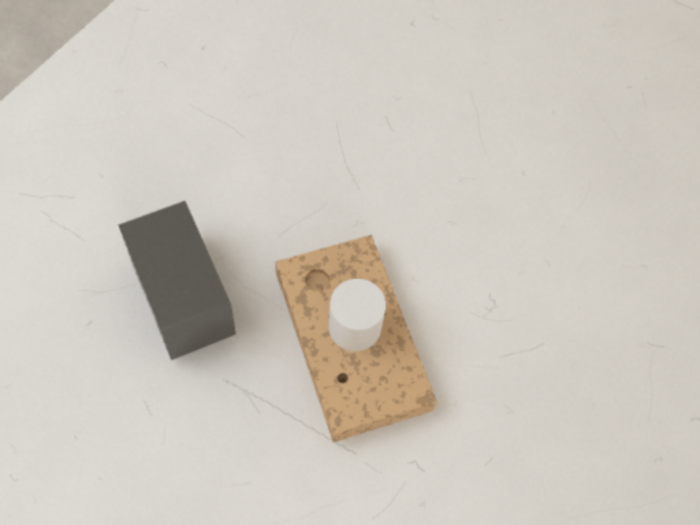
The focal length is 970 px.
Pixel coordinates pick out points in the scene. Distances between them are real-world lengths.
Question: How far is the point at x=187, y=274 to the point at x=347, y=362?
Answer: 8.1cm

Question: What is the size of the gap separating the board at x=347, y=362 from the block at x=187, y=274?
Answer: 2.7cm

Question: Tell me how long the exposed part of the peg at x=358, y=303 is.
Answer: 2.6cm

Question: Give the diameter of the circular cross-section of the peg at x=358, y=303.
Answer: 2.4cm

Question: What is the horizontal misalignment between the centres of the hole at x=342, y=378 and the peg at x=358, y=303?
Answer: 2.5cm

